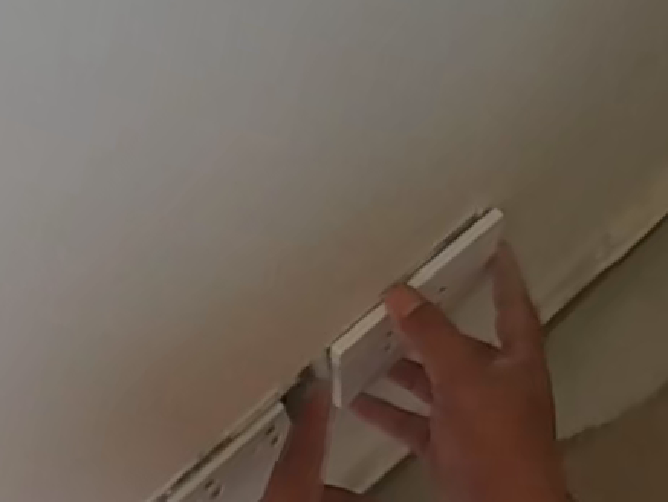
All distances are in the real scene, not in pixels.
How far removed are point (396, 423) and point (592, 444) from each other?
30.1cm

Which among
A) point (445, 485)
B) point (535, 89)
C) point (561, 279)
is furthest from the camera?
point (535, 89)

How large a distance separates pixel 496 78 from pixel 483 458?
513mm

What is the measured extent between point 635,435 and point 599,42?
0.36 m

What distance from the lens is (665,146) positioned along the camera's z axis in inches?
29.55

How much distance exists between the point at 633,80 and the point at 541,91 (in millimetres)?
81

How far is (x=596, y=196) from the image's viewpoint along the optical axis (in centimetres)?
75.0

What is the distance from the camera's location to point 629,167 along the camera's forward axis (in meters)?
0.75

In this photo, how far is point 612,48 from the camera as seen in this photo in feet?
2.70

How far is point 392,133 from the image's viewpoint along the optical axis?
2.687ft

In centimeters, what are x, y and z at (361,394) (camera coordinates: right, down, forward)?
(1.6, 7.9, 50.1)

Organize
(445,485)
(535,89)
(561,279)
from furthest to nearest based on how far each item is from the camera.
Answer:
1. (535,89)
2. (561,279)
3. (445,485)

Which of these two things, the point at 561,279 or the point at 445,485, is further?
the point at 561,279

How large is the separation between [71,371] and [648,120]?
0.51 metres

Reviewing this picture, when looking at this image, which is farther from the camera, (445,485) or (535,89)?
(535,89)

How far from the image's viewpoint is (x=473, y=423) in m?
0.41

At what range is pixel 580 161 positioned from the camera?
777 millimetres

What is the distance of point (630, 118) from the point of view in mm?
780

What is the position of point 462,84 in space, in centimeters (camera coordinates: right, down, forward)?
(11.9, -15.2, 84.2)

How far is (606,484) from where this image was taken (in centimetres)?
71.5

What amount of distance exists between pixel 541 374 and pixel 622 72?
447 mm

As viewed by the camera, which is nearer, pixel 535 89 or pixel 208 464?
pixel 208 464

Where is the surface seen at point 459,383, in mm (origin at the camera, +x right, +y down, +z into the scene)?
(58, 61, 413)
